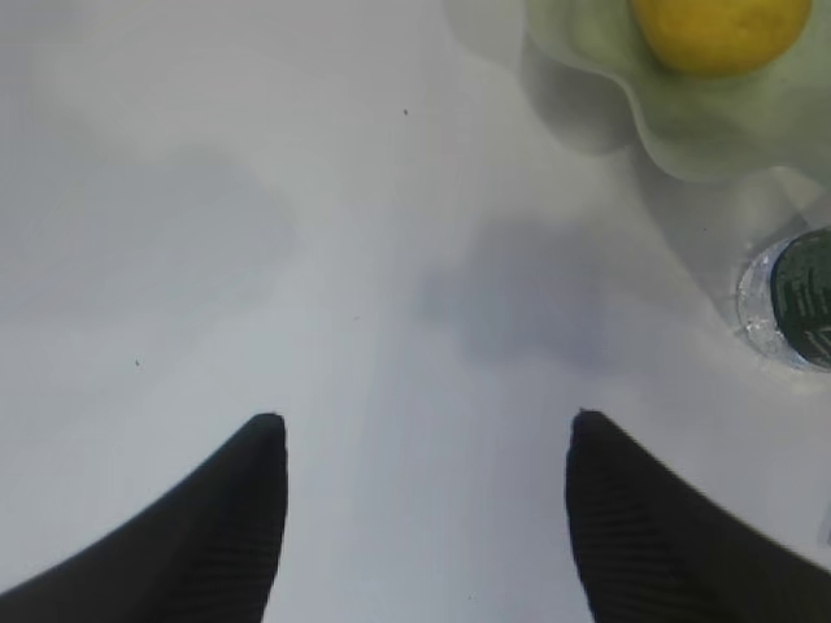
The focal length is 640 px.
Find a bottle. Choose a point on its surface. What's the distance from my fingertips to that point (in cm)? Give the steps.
Where the fingertips would meet: at (427, 458), depth ≈ 12.0 cm
Bottle: at (783, 304), depth ≈ 24.0 cm
Forward = object depth - fingertip depth = 24.0 - 12.0 = 12.0 cm
Right of the fingertips ≈ 13.5 cm
Down from the fingertips ≈ -2.6 cm
Distance = √(forward² + right² + down²) = √(12.0² + 13.5² + (-2.6)²) = 18.2 cm
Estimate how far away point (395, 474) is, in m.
0.25
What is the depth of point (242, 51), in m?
0.27
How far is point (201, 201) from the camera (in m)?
0.26
